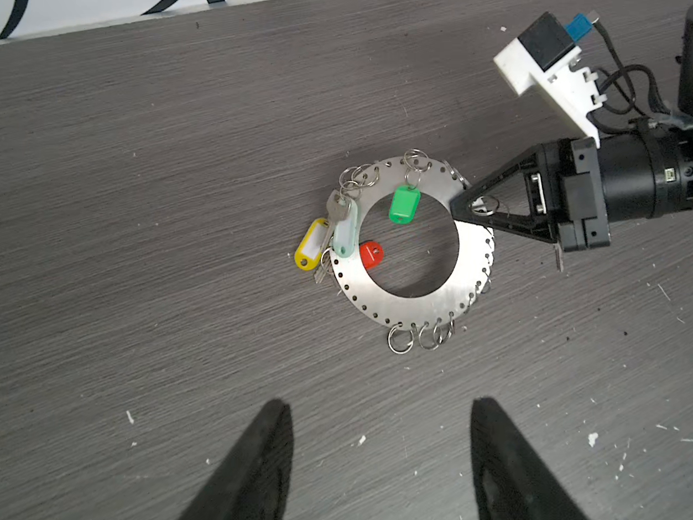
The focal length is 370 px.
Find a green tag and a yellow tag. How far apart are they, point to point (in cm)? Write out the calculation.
Green tag: pixel (406, 195), depth ≈ 32.5 cm
Yellow tag: pixel (310, 248), depth ≈ 32.6 cm
Gap in the image plane ≈ 9.5 cm
Depth gap = 32.6 - 32.5 = 0.1 cm
Straight-line distance = √(gap in the image plane² + depth gap²) = √(9.5² + 0.1²) = 9.5 cm
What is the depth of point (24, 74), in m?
0.38
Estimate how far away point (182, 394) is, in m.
0.29
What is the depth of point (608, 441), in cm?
31.2
